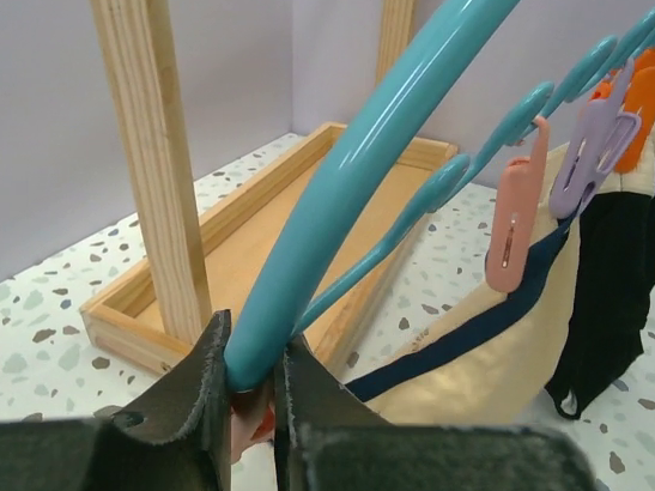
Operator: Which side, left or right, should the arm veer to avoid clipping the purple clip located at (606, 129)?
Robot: left
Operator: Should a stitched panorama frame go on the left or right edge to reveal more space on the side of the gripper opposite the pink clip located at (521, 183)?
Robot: left
